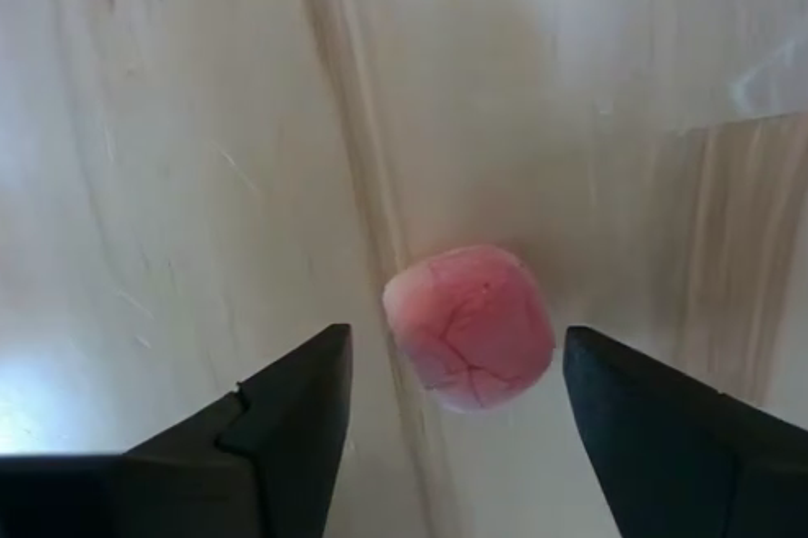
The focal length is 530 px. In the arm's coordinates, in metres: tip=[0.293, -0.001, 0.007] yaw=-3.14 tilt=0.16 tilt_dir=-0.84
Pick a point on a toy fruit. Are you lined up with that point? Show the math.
Toy fruit: pixel (468, 327)
Going straight down, the gripper lands at: (460, 347)
Offset right in the image ≈ 0.001 m
Offset up in the image ≈ 0.011 m
Image right, in the arm's axes = (cos(yaw), sin(yaw)) = (cos(-3.14), sin(-3.14)) = (-1.000, -0.002)
Image up, in the arm's axes = (-sin(yaw), cos(yaw)) = (0.002, -1.000)
Move = offset right · image right + offset up · image up = 0.001 · (-1.000, -0.002) + 0.011 · (0.002, -1.000) = (-0.001, -0.011) m
New position = tip + move = (0.293, -0.001) + (-0.001, -0.011) = (0.292, -0.012) m
Distance to move = √((-0.001)² + (-0.011)²) = 0.011 m
Lined up (within 0.02 m)? 0.011 < 0.02, so yes
